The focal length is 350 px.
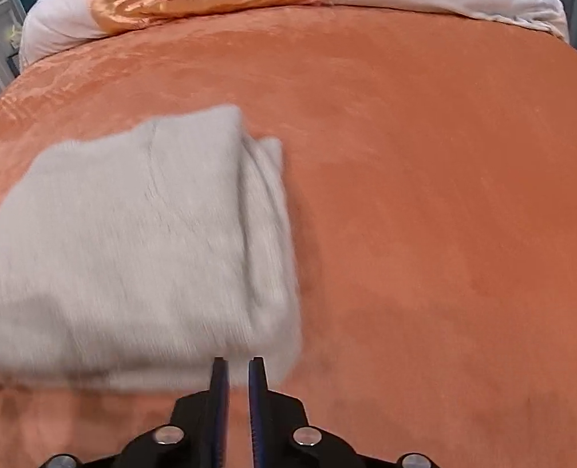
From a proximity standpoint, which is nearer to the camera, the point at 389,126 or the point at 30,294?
the point at 30,294

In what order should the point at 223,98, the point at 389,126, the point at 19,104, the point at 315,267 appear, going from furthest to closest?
the point at 19,104 → the point at 223,98 → the point at 389,126 → the point at 315,267

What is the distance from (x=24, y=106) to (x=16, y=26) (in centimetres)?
146.7

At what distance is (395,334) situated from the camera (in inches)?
8.41

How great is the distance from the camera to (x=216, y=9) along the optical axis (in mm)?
765

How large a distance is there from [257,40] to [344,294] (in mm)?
532

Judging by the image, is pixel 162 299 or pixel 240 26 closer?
pixel 162 299

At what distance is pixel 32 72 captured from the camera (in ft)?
2.411

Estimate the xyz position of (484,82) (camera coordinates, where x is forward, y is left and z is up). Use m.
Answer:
(0.454, -0.312, 0.242)

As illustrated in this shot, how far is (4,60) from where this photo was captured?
1.222 meters

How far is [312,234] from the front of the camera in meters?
0.271

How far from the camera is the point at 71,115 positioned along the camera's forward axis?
474 mm

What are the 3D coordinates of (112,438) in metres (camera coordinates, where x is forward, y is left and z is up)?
(0.175, 0.108, -0.128)

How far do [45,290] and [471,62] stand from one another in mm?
674

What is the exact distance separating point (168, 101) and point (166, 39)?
1.167ft

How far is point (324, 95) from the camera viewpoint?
16.33 inches

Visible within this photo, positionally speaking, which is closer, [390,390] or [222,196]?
[390,390]

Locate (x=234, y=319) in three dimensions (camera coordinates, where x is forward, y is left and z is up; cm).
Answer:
(17.8, 2.8, -4.4)

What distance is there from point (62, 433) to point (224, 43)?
2.128 ft

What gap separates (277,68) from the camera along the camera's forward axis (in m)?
0.480

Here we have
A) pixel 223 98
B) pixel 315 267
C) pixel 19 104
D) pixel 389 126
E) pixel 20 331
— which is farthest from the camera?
pixel 19 104

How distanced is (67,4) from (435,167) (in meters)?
1.032

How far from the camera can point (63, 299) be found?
6.80 inches
